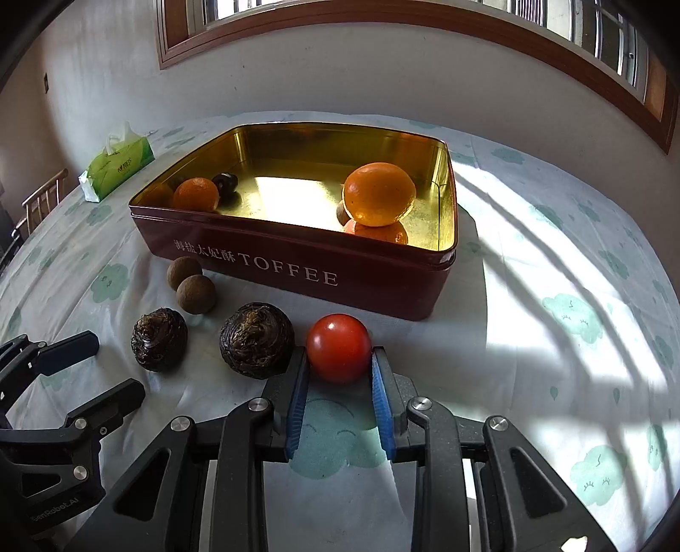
**what depth is the point at (507, 199) at**
It's roughly 236 millimetres from the lens.

**what depth is the red tomato @ (338, 348) at**
It's roughly 105 millimetres from the lens.

**what depth is the red toffee tin @ (298, 274) at**
It's roughly 142 millimetres from the lens.

**what depth is the small dark fruit @ (225, 183) at**
It's roughly 217 millimetres from the lens.

